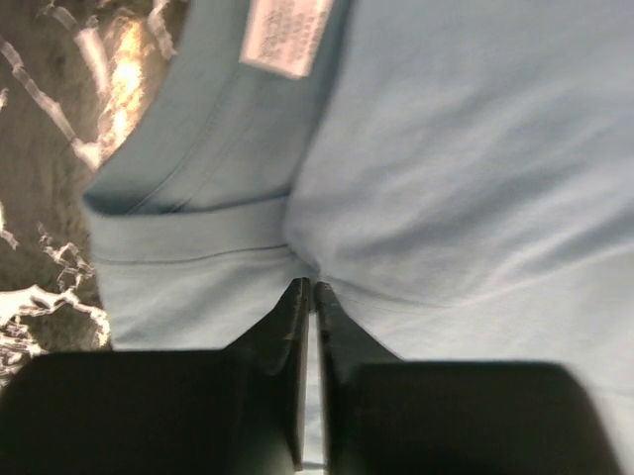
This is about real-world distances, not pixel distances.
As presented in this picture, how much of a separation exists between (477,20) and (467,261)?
9.3 centimetres

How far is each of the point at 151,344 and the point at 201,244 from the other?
0.055m

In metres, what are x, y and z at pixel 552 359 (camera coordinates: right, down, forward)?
(0.147, 0.075, 0.240)

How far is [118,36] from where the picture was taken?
0.116m

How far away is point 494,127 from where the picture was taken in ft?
0.491

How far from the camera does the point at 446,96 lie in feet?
0.457

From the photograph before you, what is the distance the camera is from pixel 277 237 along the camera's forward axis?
0.156 m

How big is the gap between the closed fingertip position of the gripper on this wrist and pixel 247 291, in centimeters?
3.2

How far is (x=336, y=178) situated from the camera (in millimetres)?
147

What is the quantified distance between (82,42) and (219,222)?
70 millimetres

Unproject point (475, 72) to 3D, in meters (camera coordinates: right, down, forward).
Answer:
(0.056, -0.061, 0.138)

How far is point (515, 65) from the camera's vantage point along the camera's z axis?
14.0cm

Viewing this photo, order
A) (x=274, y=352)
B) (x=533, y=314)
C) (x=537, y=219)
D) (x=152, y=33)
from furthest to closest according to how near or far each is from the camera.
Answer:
(x=533, y=314) > (x=537, y=219) > (x=152, y=33) > (x=274, y=352)

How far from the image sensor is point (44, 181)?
132 mm

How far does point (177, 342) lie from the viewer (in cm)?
16.9

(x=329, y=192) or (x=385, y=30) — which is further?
(x=329, y=192)

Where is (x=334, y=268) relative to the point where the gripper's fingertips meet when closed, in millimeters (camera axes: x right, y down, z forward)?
(9, -8, 16)

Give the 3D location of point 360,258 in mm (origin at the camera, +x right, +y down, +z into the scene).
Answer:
(18, 7, 164)

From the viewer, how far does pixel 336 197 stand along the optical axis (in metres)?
0.151

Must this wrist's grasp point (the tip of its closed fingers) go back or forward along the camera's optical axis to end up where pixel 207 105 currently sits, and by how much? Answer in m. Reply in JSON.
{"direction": "back", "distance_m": 0.020}

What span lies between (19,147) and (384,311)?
15.4cm

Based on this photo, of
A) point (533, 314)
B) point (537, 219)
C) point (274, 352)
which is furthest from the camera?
point (533, 314)

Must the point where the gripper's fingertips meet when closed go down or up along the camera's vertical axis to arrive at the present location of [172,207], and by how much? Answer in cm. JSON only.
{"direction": "up", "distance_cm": 3.2}

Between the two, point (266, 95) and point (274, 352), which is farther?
point (266, 95)

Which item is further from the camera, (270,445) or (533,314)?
(533,314)
